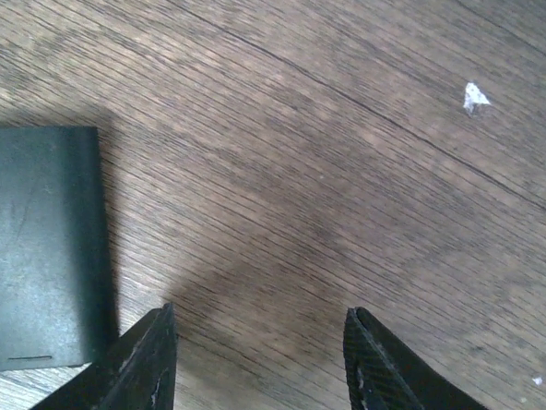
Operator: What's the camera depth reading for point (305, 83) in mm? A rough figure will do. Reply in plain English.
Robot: The depth is 100 millimeters.
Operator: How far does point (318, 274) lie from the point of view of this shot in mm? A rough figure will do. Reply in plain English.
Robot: About 103 millimeters from the camera.
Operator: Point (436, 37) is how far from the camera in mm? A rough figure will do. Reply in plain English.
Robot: Depth: 102 millimeters.
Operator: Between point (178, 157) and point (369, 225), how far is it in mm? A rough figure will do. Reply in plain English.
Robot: roughly 57 millimeters
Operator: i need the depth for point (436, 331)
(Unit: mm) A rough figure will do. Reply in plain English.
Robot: Maybe 107 millimeters.
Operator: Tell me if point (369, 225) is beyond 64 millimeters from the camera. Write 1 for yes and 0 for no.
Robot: 1
